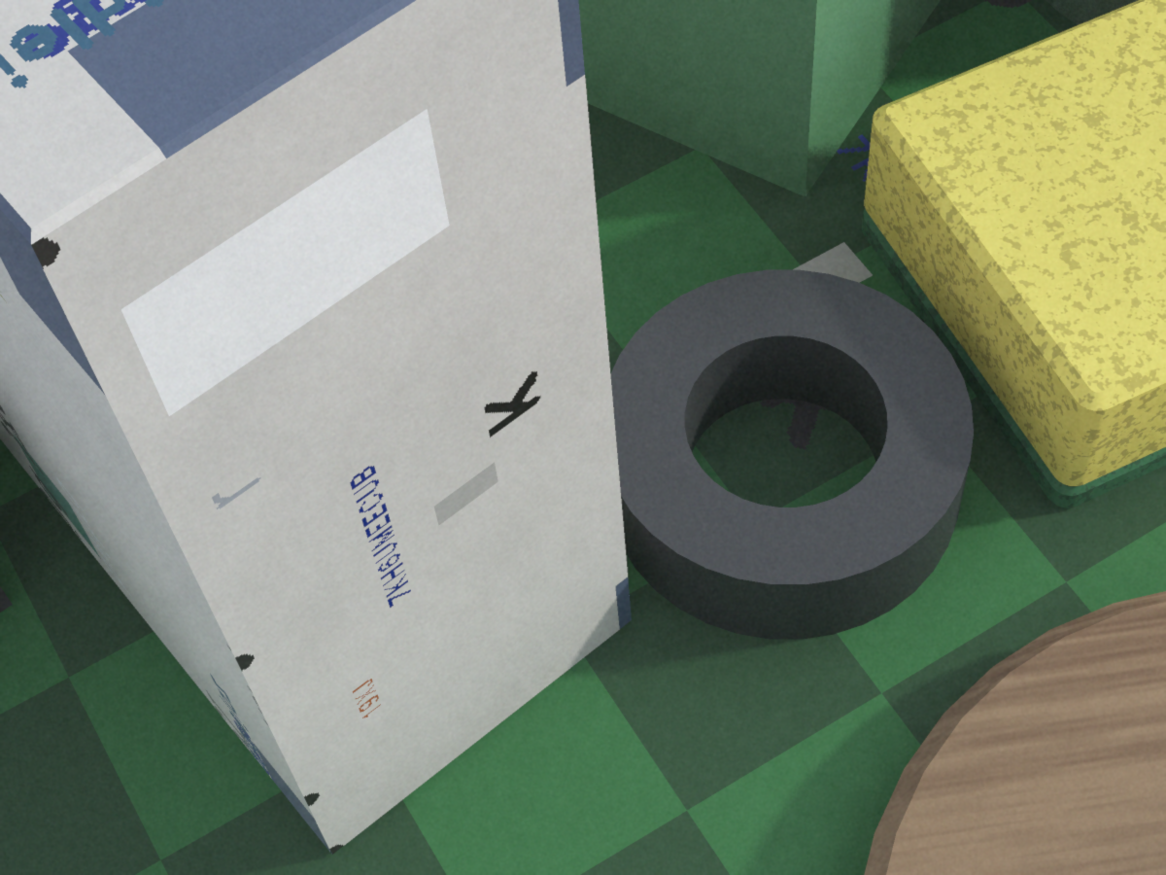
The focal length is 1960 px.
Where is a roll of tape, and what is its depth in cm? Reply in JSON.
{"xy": [822, 366], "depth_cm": 32.2}
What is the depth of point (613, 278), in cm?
34.9
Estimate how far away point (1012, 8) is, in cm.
37.7
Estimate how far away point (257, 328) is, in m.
0.195
